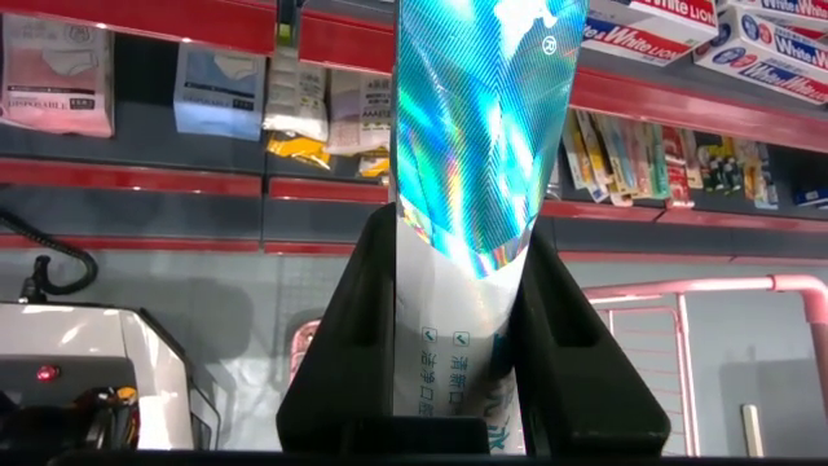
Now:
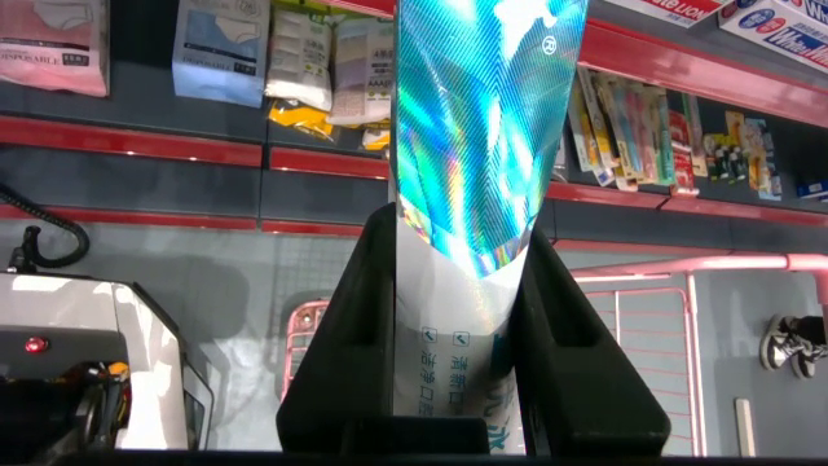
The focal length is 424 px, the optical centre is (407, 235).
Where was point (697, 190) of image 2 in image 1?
[693, 203]
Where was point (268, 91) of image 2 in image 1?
[266, 124]
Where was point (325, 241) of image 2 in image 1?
[326, 260]
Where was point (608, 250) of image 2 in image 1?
[608, 260]
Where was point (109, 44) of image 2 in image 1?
[113, 87]
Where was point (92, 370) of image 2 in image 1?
[102, 395]
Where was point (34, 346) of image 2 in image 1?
[45, 374]
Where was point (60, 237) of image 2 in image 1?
[69, 264]
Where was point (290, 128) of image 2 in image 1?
[288, 159]
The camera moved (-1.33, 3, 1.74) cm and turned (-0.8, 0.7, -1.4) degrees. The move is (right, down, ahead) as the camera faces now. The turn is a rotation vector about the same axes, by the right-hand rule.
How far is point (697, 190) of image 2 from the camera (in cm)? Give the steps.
In image 1: (693, 203)
Lens distortion: small
With the camera's turn undone = (693, 203) rotated by (0.8, -0.7, 1.4) degrees = (687, 204)
Parallax in y = 204 - 190 = 14 px
Pixels from centre = 204 - 235 = -31 px
Depth = (focal length * move down - pixels from centre * move ahead) / parallax = (424 * 3 - (-31) * 1.74) / 14 = (1272 - (-53.94)) / 14 = 1325.94 / 14 = 94.7 cm
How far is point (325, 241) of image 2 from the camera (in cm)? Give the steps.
In image 1: (326, 260)
Lens distortion: small
With the camera's turn undone = (326, 260) rotated by (0.8, -0.7, 1.4) degrees = (320, 252)
Parallax in y = 252 - 241 = 11 px
Pixels from centre = 252 - 235 = 17 px
Depth = (focal length * move down - pixels from centre * move ahead) / parallax = (424 * 3 - 17 * 1.74) / 11 = (1272 - 29.58) / 11 = 1242.42 / 11 = 112.9 cm
